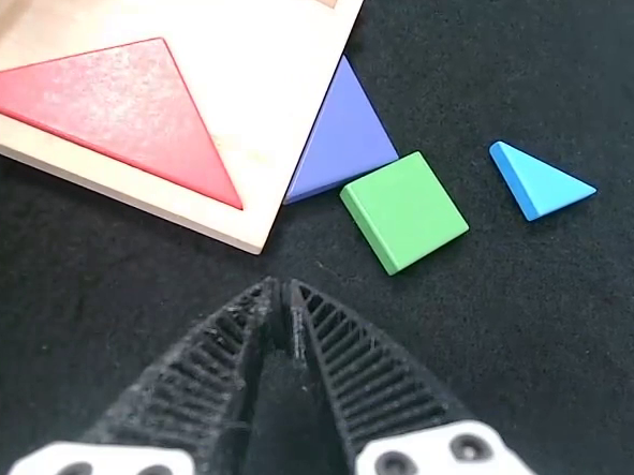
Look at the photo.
### Along the viewing direction, how far away is point (286, 460)? Give it in centimeters. Number only.
14.7

### please estimate depth for point (546, 49)
Give it in centimeters. Number only.
22.8

### What's the depth to point (485, 366)? Give it in centimeters. Number only.
17.2

### Point (254, 218) is how far from point (422, 149)? Give it in centimeters. Number only.
7.6

### For this photo, is point (254, 218) or point (627, 182) closer to the camera?
point (254, 218)

### Less than 40 cm between the lens and point (422, 149)? Write 1 for yes and 0 for no.
1

